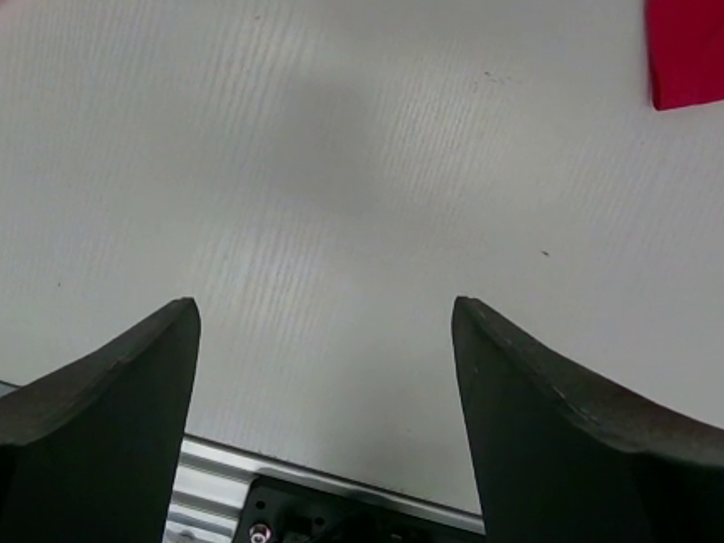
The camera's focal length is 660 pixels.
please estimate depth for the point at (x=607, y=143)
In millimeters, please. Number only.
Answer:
374
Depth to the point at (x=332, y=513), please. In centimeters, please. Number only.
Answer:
43.9
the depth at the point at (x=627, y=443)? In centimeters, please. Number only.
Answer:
7.2
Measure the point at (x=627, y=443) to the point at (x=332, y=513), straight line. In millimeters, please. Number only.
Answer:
396
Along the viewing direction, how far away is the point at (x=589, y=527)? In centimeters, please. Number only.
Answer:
7.6
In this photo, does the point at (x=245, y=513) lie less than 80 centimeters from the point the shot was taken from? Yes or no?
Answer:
yes
